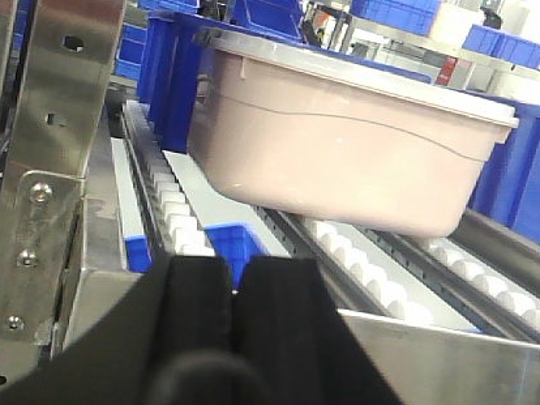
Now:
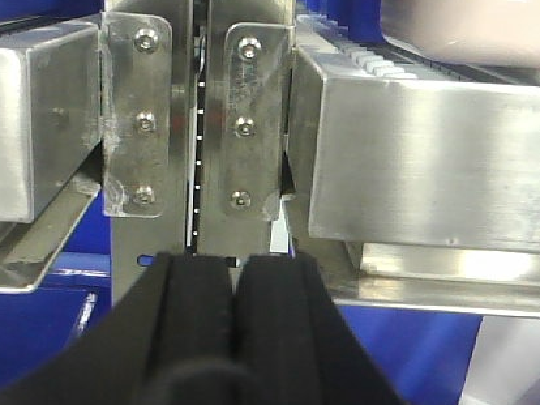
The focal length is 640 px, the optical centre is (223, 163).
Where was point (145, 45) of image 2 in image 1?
out of view
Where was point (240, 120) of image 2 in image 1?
[24, 253]
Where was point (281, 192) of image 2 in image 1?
[54, 320]
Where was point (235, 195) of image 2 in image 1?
[9, 319]
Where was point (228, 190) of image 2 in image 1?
[3, 314]
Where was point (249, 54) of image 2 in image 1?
[40, 198]
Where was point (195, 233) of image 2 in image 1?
out of view
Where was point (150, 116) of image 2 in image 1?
out of view
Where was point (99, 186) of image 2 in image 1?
out of view
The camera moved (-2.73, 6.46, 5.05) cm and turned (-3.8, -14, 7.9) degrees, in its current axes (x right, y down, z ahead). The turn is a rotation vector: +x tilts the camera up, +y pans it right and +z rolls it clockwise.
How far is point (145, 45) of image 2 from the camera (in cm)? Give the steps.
In image 1: out of view, so can't triangulate
Depth by eye ≈ 35.1 cm
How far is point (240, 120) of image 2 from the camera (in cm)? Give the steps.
In image 1: (24, 253)
Lens distortion: small
Corrected for the turn = (24, 253) rotated by (3.8, 14, -7.9) degrees = (197, 222)
Disparity in y = 222 - 120 = 102 px
Pixels from centre = 222 - 163 = 59 px
Depth = (focal length · move down - pixels from centre · move ahead) / disparity = (640 · 6.46 - 59 · 5.05) / 102 = (4134.4 - 297.95) / 102 = 3836.45 / 102 = 37.6 cm
